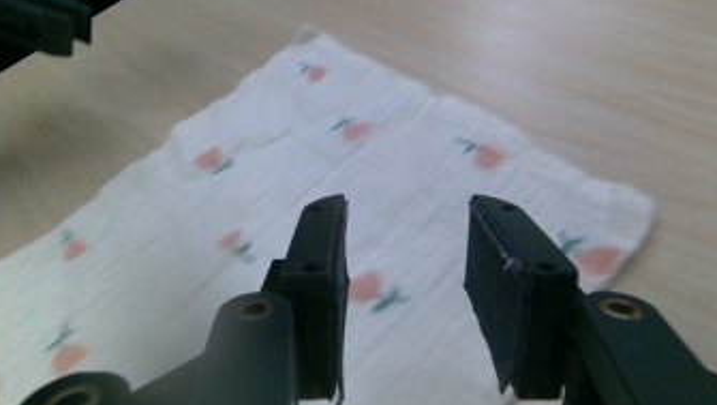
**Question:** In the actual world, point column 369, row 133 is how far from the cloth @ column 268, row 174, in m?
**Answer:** 0.065

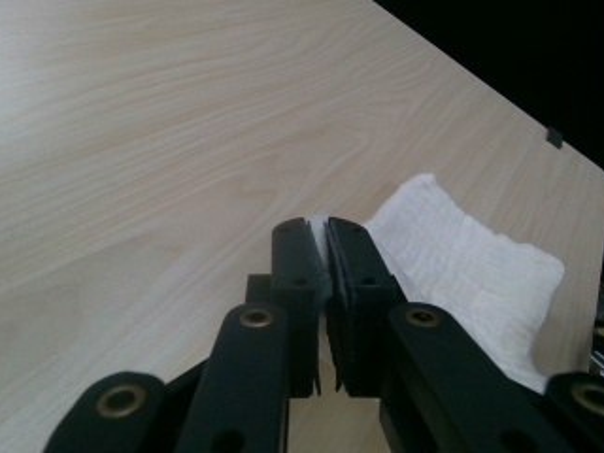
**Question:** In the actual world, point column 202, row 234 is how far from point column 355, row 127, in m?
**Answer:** 0.195

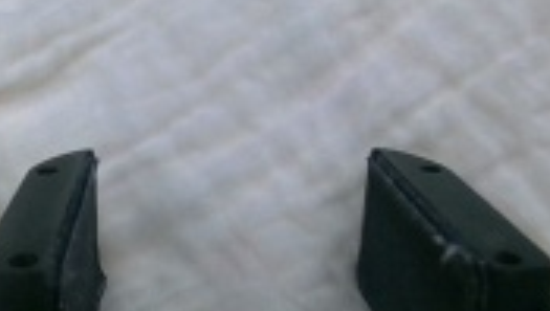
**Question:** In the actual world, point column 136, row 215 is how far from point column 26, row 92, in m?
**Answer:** 0.035

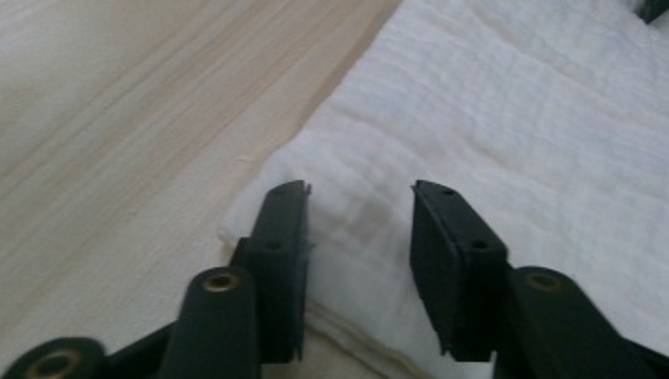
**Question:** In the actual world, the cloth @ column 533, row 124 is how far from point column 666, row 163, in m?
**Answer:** 0.053

